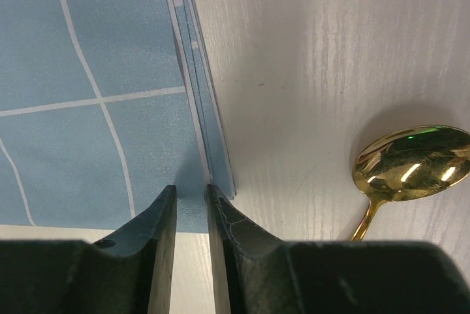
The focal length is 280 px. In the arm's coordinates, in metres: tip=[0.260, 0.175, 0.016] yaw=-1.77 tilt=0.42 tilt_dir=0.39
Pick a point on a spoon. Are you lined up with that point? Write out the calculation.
Spoon: at (415, 163)
Where the gripper would land: (192, 184)
Offset right in the picture ≈ 0.090 m
Offset up in the picture ≈ 0.036 m
Picture right, in the arm's axes = (cos(yaw), sin(yaw)) = (cos(-1.77), sin(-1.77)) = (-0.198, -0.980)
Picture up, in the arm's axes = (-sin(yaw), cos(yaw)) = (0.980, -0.198)
Move = offset right × picture right + offset up × picture up = 0.090 × (-0.198, -0.980) + 0.036 × (0.980, -0.198) = (0.017, -0.095) m
New position = tip + move = (0.260, 0.175) + (0.017, -0.095) = (0.277, 0.080) m
Distance to move = √(0.017² + (-0.095)²) = 0.097 m
Lined up (within 0.02 m)? 0.097 ≥ 0.02, so no
